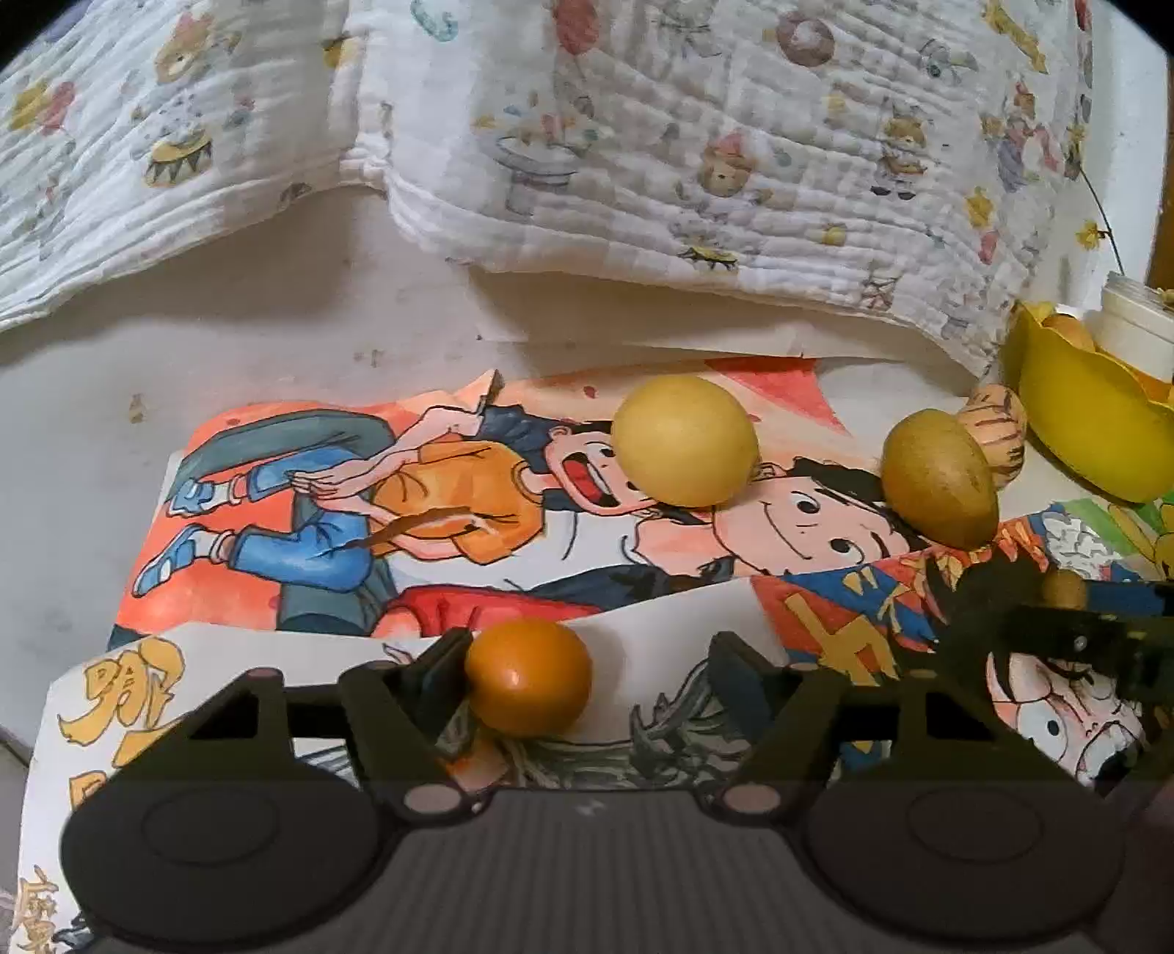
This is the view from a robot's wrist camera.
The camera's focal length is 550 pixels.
How far from the camera would you say the oval fruit near 935,475 is? Tell me briefly.
Close to 212 mm.
What gripper opening do I need for the round yellow fruit near 682,439? Tell me briefly.
Looks like 55 mm.
